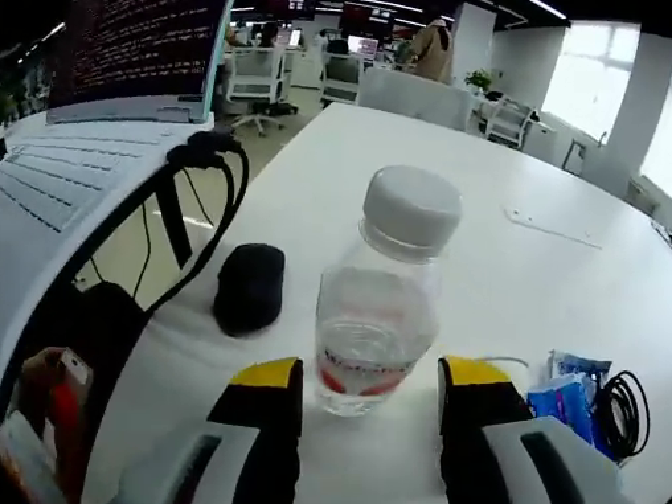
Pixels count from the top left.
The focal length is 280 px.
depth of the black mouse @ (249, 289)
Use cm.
22.8
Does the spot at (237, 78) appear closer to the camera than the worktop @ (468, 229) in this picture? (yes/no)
no
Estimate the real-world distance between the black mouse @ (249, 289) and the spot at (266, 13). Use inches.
149.7
